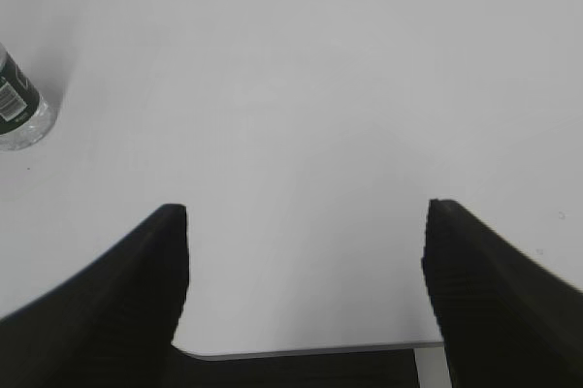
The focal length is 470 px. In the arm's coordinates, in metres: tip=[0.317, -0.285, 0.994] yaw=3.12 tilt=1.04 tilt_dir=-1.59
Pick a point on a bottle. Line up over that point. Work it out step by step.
Bottle: pixel (26, 116)
Where the gripper would land: (305, 383)
Offset right in the image ≈ -0.232 m
Offset up in the image ≈ 0.203 m
Image right, in the arm's axes = (cos(yaw), sin(yaw)) = (cos(3.12), sin(3.12)) = (-1.000, 0.022)
Image up, in the arm's axes = (-sin(yaw), cos(yaw)) = (-0.022, -1.000)
Move = offset right * image right + offset up * image up = -0.232 * (-1.000, 0.022) + 0.203 * (-0.022, -1.000) = (0.228, -0.208) m
New position = tip + move = (0.317, -0.285) + (0.228, -0.208) = (0.545, -0.493) m
Distance to move = sqrt(0.228^2 + (-0.208)^2) = 0.309 m
Lined up before moving (within 0.02 m)? 0.309 >= 0.02, so no
